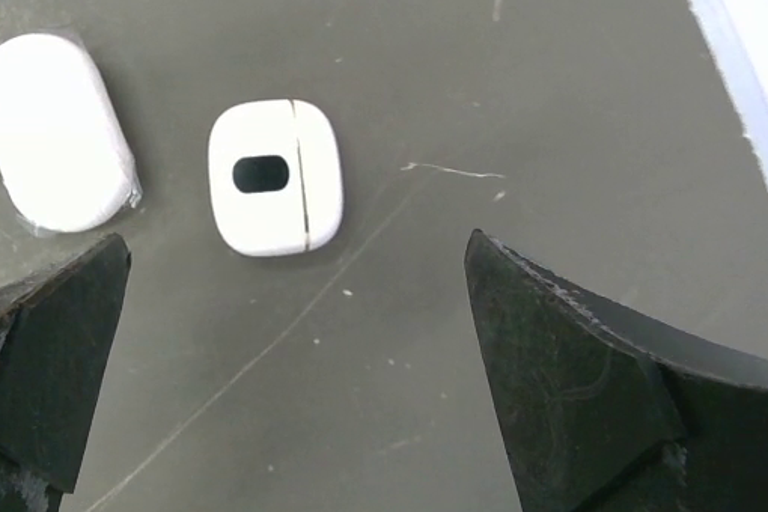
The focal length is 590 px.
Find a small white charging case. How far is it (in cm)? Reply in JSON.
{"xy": [273, 149], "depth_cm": 19.5}
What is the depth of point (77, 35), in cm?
21.1
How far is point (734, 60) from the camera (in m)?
0.259
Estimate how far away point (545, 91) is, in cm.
24.1
